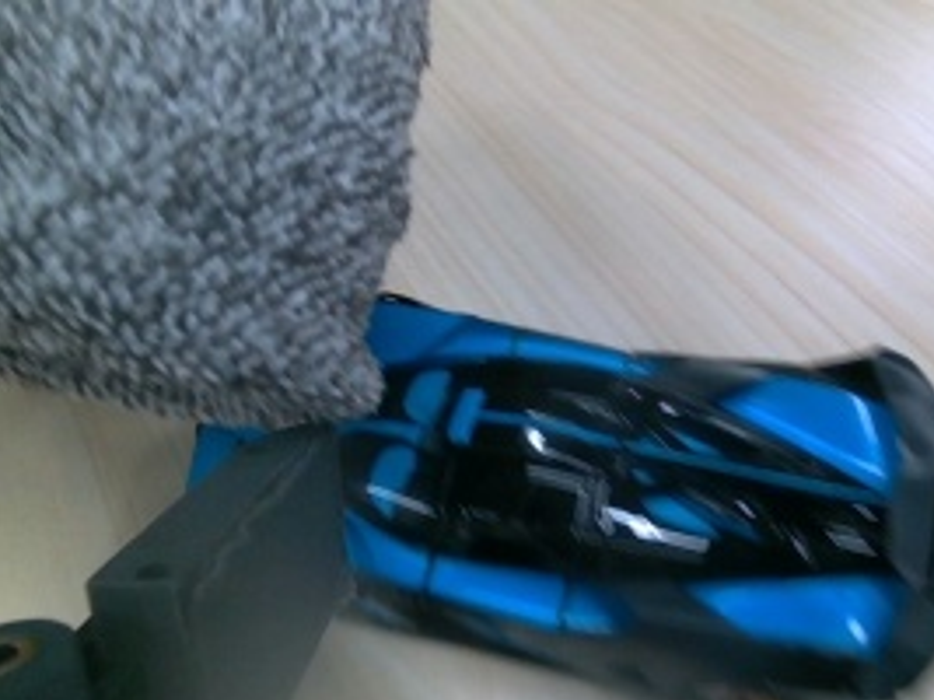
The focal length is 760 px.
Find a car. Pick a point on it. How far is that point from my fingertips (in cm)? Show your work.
Where the fingertips would meet: pixel (628, 477), depth ≈ 11.2 cm
Car: pixel (617, 505), depth ≈ 13.0 cm
Forward = object depth − fingertip depth = 13.0 − 11.2 = 1.8 cm
Right of the fingertips ≈ 0.0 cm
Down from the fingertips ≈ 0.6 cm
Total distance = √(forward² + right² + down²) = √(1.8² + 0.0² + 0.6²) = 1.9 cm
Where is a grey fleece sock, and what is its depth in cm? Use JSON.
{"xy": [120, 166], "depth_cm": 7.9}
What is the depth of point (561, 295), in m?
0.199
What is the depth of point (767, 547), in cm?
12.9
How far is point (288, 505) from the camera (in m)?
0.079
